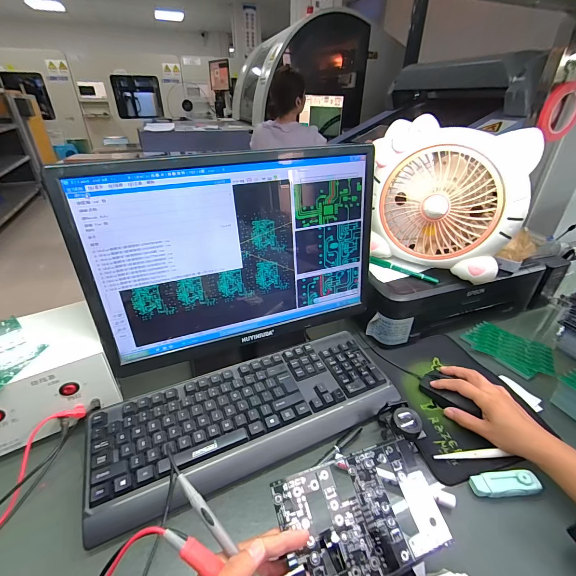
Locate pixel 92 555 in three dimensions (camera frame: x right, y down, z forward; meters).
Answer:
(-0.207, 0.282, 0.327)

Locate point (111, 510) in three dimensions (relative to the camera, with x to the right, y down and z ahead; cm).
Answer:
(-19.8, 24.9, 34.6)

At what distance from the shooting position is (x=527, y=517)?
0.36 m

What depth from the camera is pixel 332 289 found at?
54.6 centimetres

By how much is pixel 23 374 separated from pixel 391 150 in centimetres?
64.7

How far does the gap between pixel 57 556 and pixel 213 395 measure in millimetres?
222

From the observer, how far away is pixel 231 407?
443 millimetres

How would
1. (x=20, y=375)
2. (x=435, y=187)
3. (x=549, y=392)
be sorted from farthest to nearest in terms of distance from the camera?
1. (x=435, y=187)
2. (x=549, y=392)
3. (x=20, y=375)

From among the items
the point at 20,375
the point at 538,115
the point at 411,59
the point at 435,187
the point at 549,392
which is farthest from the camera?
the point at 411,59

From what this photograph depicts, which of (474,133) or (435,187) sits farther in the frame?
(435,187)

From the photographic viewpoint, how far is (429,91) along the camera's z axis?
76.66 inches

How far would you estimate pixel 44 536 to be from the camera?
33.0 cm

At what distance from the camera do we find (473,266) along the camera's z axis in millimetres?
549

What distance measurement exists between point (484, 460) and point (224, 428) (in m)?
0.35

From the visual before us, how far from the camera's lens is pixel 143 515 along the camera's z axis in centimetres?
35.1

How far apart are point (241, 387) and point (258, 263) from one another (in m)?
0.19

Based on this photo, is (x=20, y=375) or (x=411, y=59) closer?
(x=20, y=375)

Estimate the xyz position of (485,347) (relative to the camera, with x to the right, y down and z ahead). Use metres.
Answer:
(0.376, 0.113, 0.591)

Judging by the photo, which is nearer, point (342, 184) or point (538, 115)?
point (342, 184)

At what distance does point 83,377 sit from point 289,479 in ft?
1.02

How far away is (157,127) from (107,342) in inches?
97.69

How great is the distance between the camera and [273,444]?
0.42 metres

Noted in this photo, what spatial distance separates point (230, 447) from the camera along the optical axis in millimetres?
404
